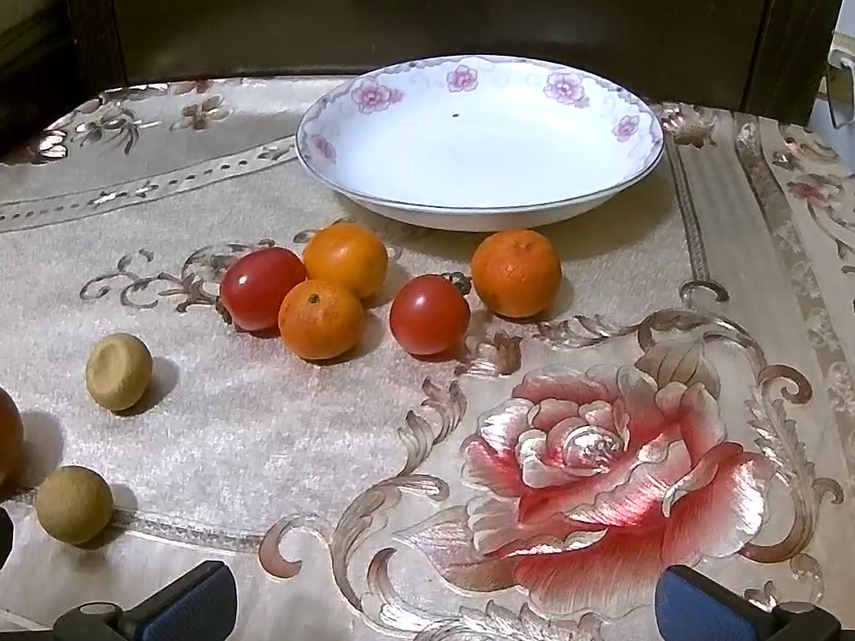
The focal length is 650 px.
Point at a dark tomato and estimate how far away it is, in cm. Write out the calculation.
Pixel: (254, 287)
Endpoints: (235, 323), (283, 248)
Span in the image = sqrt((283 - 235)^2 + (323 - 248)^2) = 89 px
True span: about 3.4 cm
Distance from the camera = focal length * true span / span in the image = 650 * 3.4 / 89 = 24.8 cm
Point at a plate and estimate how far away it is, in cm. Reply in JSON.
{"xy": [461, 142], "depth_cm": 33.4}
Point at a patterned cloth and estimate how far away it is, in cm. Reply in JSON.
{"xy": [423, 547], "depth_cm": 18.6}
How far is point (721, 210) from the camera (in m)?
0.302
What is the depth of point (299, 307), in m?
0.223
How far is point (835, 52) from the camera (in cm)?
59.7
